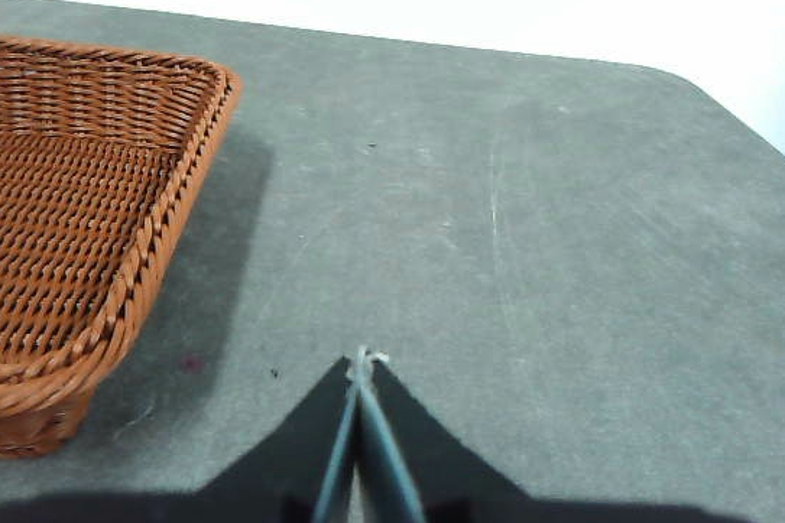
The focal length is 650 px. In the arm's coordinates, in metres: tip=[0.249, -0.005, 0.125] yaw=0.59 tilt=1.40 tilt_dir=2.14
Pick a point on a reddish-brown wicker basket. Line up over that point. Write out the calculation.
Reddish-brown wicker basket: at (165, 211)
Where the gripper would land: below the picture
Error right in the picture ≈ -0.075 m
Error up in the picture ≈ 0.134 m
Picture right, in the arm's axes = (cos(yaw), sin(yaw)) = (cos(0.59), sin(0.59)) = (0.831, 0.556)
Picture up, in the arm's axes = (-sin(yaw), cos(yaw)) = (-0.556, 0.831)
Move = error right × picture right + error up × picture up = -0.075 × (0.831, 0.556) + 0.134 × (-0.556, 0.831) = (-0.137, 0.070) m
New position = tip + move = (0.249, -0.005) + (-0.137, 0.070) = (0.112, 0.065) m
Distance to move = √((-0.137)² + 0.070²) = 0.154 m
Lined up before moving (within 0.02 m)? 0.154 ≥ 0.02, so no
